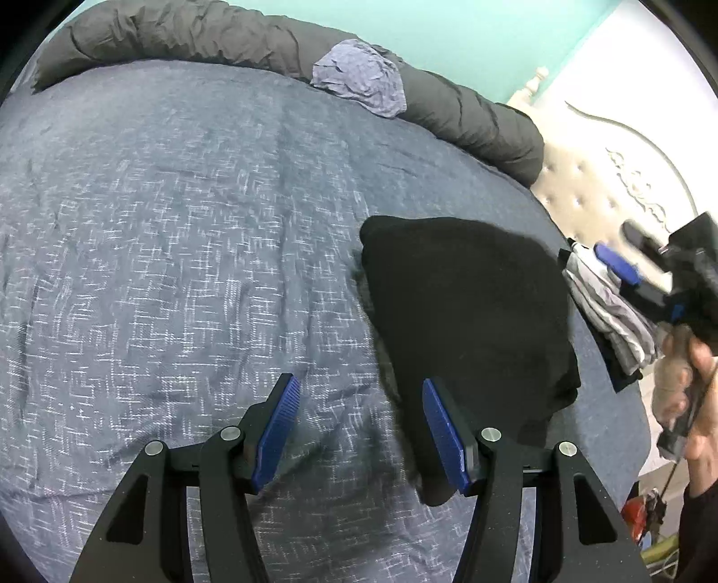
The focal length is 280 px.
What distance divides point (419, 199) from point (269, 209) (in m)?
0.251

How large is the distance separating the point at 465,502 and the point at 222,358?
0.704 feet

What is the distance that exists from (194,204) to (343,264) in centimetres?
14.7

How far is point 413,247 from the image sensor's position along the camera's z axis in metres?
0.179

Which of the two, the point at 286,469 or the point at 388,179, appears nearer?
the point at 286,469

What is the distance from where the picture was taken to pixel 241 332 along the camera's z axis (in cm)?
16.6

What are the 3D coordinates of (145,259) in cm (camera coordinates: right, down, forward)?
(-15.4, -3.1, 15.1)

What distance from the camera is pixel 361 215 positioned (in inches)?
11.71

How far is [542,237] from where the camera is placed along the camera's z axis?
26.31 inches

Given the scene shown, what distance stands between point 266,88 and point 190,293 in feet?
1.660

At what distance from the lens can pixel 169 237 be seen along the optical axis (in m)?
0.169

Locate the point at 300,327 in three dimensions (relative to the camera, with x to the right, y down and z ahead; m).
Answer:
(-0.042, 0.017, 0.190)

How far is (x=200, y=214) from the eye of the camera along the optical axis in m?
0.194

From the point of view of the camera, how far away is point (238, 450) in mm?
63

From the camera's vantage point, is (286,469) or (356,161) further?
(356,161)

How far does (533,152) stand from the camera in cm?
74.5

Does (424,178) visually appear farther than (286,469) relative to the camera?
Yes
